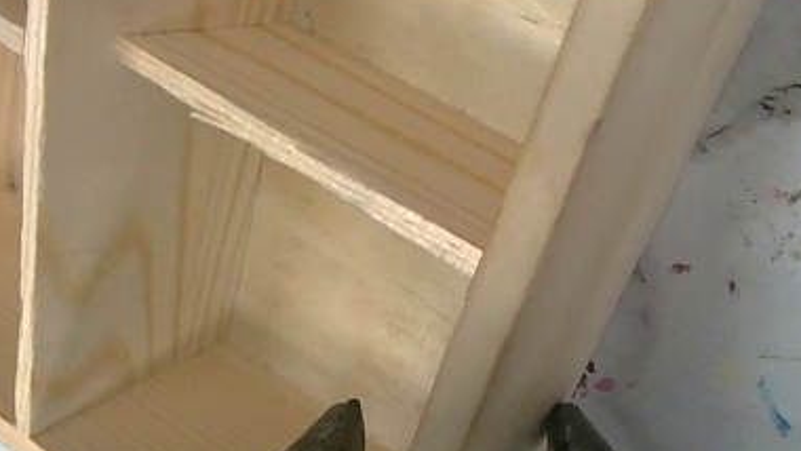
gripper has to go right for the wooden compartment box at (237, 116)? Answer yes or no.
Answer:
No.
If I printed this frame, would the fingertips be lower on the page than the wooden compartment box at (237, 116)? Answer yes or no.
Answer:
Yes.
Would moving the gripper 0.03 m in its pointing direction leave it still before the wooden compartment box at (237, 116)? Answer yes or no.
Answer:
No.
